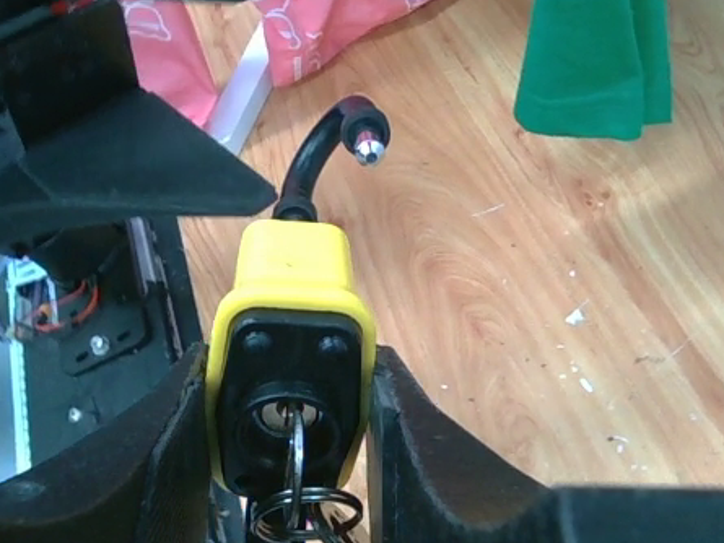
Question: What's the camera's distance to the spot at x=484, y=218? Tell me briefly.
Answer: About 46.0 centimeters from the camera.

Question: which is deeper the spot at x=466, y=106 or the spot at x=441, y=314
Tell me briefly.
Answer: That's the spot at x=466, y=106.

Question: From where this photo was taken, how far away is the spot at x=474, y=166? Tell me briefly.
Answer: Its depth is about 48.3 centimeters.

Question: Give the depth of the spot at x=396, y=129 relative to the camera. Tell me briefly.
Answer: Roughly 52.0 centimeters from the viewpoint.

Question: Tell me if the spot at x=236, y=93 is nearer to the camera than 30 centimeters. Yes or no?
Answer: no

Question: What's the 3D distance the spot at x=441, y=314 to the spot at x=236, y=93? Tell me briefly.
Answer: About 26.0 centimeters, straight-line.

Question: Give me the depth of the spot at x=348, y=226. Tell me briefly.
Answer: The depth is 48.9 centimeters.

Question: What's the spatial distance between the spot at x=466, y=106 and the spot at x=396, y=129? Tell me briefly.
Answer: Roughly 5.3 centimeters.

